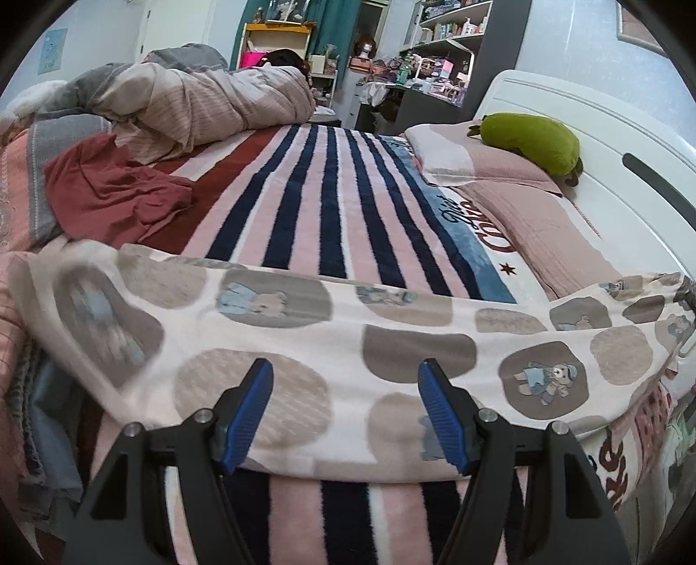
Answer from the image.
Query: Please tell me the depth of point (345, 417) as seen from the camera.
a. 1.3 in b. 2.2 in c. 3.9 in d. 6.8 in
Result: d
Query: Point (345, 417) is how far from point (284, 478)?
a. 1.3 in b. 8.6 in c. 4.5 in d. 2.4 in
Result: d
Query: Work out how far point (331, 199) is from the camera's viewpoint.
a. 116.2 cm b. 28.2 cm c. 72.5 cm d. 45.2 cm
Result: d
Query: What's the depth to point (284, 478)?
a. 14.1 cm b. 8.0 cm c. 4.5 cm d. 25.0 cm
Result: a
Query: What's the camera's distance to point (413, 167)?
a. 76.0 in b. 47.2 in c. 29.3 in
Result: c
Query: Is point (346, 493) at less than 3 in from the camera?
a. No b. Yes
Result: a
